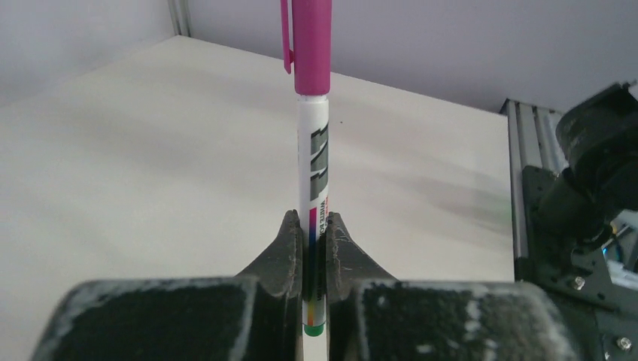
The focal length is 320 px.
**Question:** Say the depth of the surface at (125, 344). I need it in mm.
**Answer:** About 31 mm

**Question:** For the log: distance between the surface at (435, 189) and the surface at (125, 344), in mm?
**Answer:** About 406 mm

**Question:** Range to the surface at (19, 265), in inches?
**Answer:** About 11 in

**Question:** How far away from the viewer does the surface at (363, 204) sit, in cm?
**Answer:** About 37 cm

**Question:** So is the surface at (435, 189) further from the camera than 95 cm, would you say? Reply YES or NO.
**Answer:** NO

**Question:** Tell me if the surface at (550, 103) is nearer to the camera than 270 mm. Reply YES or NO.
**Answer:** NO

